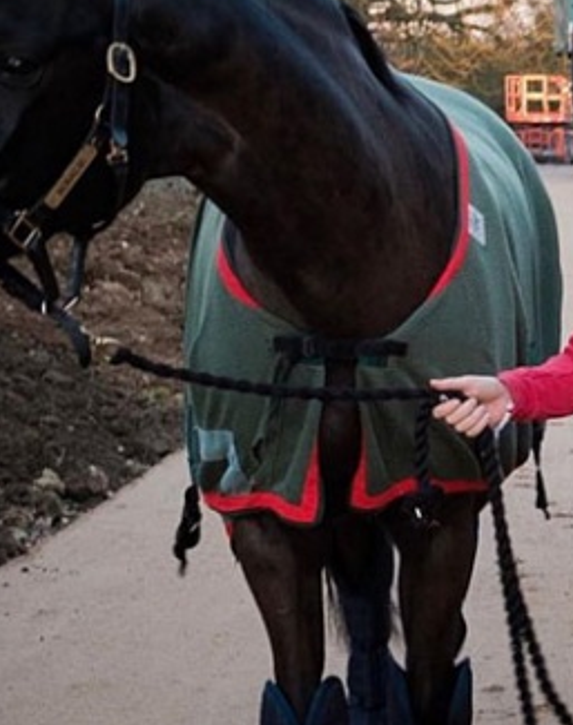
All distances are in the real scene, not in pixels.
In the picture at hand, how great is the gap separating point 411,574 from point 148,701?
6.28 ft

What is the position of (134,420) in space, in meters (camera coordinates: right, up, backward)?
(-0.76, -0.29, -10.53)

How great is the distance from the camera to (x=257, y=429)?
12.1ft

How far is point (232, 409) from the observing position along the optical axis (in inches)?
146

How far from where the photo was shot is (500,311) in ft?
12.7

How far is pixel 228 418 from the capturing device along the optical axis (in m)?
3.73

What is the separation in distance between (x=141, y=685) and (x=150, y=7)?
290 cm

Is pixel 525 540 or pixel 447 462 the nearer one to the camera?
pixel 447 462

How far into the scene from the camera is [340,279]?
3545mm

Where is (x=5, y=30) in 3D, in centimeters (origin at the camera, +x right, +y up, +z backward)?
(-42, 50, -312)

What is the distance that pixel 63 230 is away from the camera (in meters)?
3.32

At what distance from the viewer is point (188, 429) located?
13.4 feet

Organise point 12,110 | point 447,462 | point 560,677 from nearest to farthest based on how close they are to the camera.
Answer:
point 12,110 → point 447,462 → point 560,677

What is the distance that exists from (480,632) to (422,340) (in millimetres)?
2770

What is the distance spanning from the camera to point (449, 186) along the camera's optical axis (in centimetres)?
381

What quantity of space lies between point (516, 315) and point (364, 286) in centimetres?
63

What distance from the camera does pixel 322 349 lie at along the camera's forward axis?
3.59 meters

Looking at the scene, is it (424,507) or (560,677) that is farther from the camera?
(560,677)

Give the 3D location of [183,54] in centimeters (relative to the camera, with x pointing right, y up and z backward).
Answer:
(-16, 49, -330)

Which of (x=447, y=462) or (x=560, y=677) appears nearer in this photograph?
(x=447, y=462)

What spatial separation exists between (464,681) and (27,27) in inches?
63.4

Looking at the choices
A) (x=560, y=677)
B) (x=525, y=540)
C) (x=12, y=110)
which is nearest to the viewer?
(x=12, y=110)

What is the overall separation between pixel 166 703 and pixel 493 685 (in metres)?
0.90
